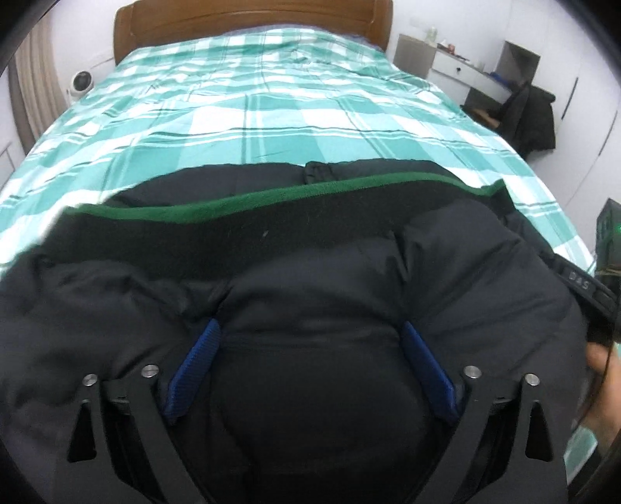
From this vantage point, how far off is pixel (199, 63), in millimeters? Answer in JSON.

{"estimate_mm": 718}

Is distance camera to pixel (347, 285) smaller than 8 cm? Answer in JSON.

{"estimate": false}

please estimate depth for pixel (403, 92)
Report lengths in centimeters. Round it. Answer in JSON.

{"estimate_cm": 61}

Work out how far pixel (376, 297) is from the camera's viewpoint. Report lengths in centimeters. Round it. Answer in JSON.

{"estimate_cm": 11}

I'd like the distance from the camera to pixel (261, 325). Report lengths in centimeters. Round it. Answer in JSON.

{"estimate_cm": 11}

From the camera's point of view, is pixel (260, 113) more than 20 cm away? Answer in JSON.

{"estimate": true}

